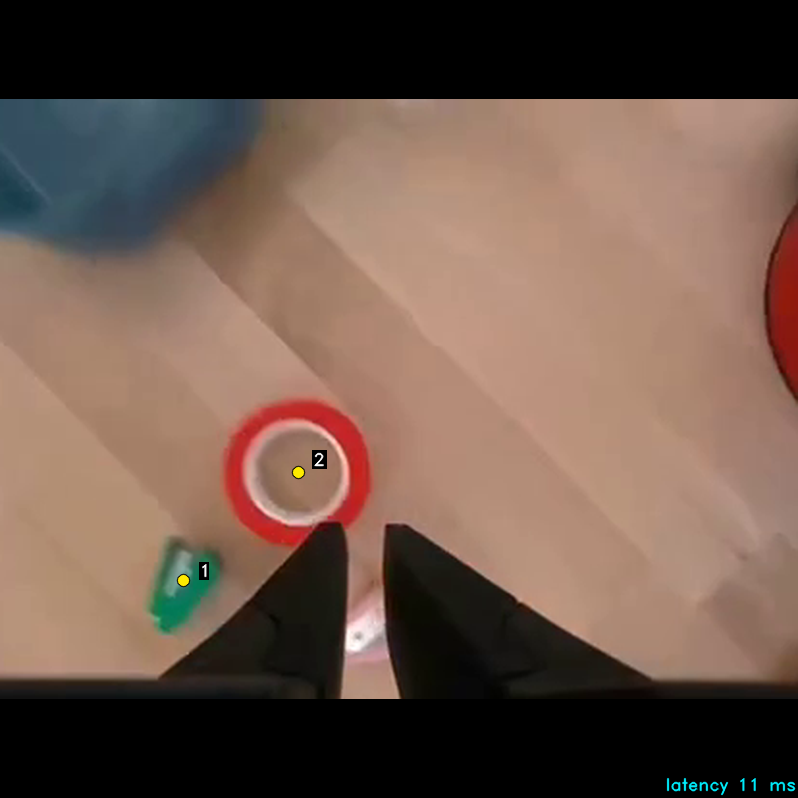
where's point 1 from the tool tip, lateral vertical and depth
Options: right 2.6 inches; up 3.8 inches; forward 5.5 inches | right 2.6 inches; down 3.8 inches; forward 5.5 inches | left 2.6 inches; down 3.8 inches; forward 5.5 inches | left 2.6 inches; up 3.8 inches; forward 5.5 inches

left 2.6 inches; down 3.8 inches; forward 5.5 inches

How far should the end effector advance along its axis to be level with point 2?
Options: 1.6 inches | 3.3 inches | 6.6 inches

6.6 inches

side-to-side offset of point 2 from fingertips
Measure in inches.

left 0.6 inches

